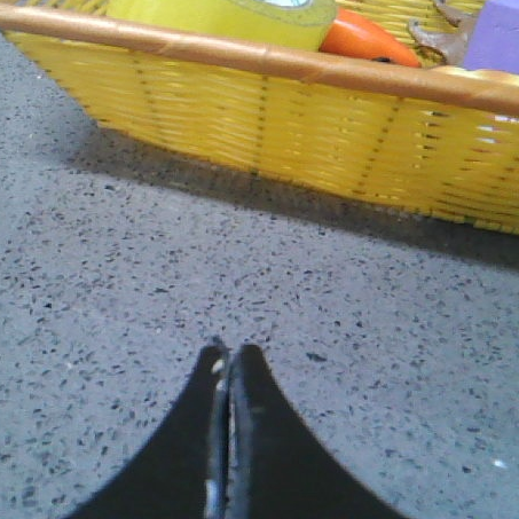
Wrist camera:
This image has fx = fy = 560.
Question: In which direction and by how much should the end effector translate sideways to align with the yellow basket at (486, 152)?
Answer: Right: 8.9 centimetres.

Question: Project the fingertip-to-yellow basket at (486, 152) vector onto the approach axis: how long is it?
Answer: 9.3 centimetres.

